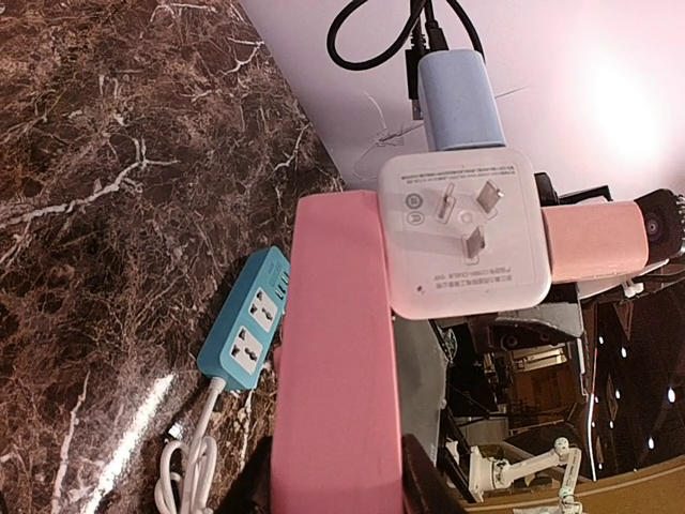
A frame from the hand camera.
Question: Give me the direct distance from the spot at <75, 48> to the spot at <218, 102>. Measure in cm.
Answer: About 20.2 centimeters

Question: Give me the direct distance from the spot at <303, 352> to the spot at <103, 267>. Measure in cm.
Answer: About 22.5 centimeters

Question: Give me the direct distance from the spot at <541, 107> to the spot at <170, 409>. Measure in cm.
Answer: About 75.6 centimeters

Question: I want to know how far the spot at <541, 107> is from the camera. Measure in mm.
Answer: About 596 millimeters

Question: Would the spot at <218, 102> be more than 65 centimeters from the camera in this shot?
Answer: No

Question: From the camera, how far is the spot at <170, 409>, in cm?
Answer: About 26.0 centimeters

